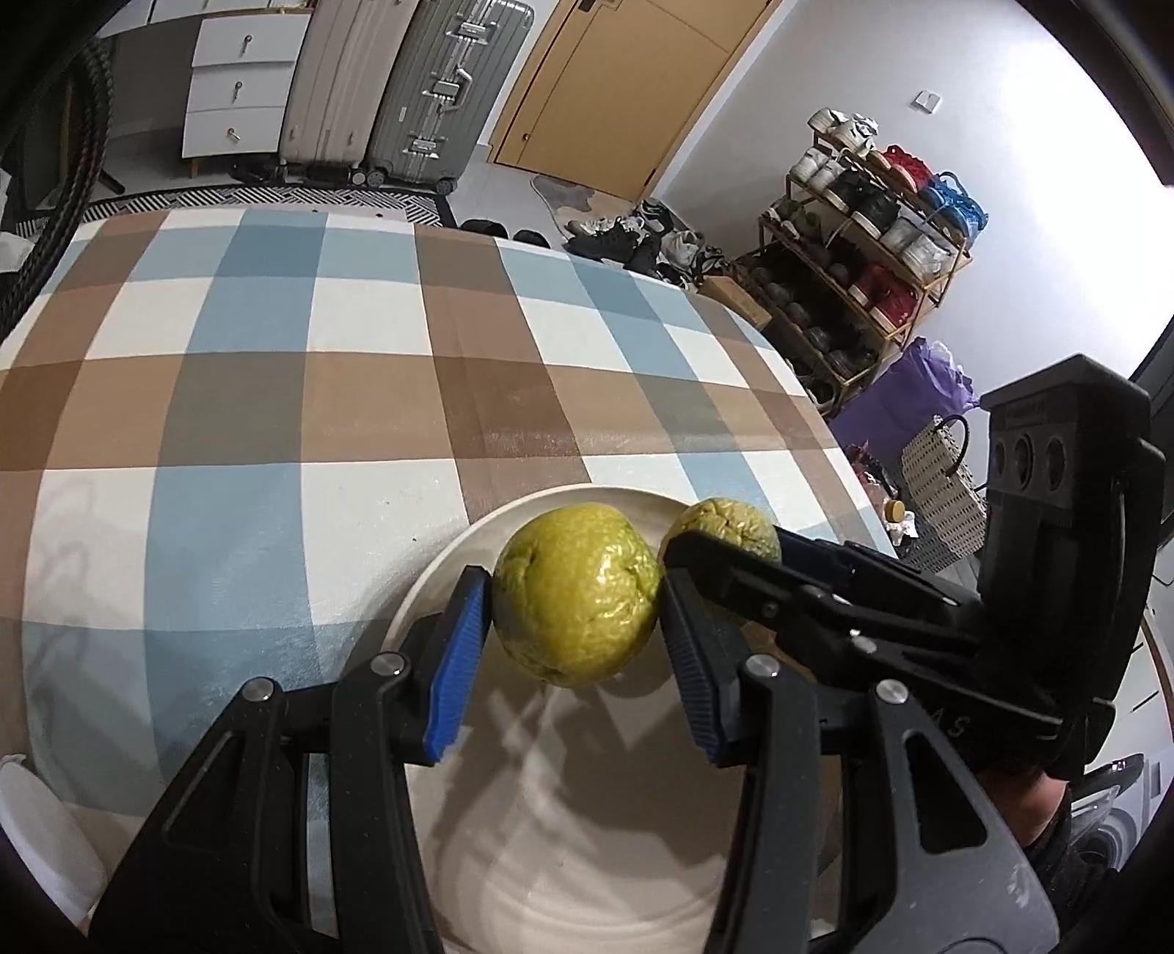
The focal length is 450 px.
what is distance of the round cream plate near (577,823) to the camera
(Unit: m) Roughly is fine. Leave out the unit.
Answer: 0.12
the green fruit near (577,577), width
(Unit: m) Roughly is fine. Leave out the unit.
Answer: 0.04
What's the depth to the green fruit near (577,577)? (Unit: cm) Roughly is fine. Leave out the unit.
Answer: 10
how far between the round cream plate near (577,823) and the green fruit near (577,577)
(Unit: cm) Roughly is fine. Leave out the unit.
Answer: 10
